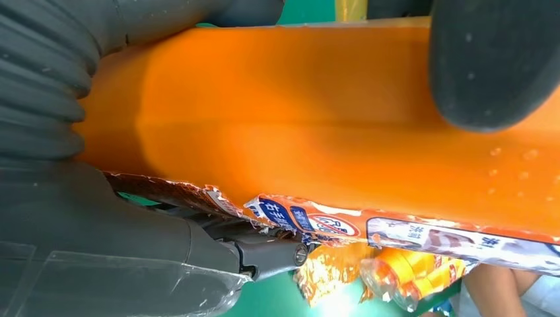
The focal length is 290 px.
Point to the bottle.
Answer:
[296,133]

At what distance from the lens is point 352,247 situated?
0.411 m

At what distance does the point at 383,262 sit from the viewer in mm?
396

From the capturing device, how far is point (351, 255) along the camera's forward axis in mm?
420

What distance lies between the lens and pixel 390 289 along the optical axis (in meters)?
0.393

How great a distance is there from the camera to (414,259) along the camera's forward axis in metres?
0.388
